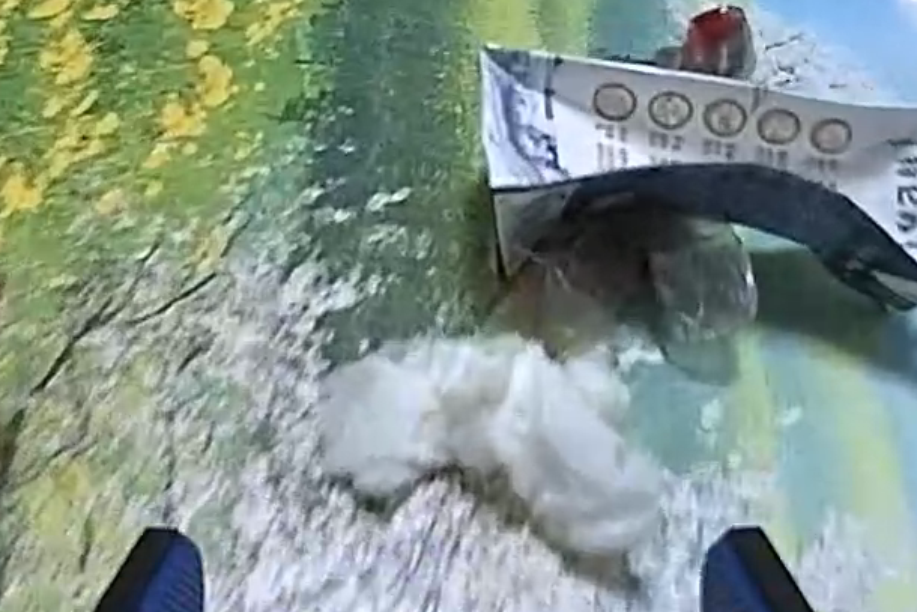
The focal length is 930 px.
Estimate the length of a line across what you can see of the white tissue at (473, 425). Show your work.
Physical span ≈ 7.6 cm
Edge pixels: (322, 385), (660, 476)
Apparent span = sqrt((660 - 322)^2 + (476 - 385)^2) = 350 px
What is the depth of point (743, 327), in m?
0.229
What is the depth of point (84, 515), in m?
0.169
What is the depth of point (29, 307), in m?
0.204
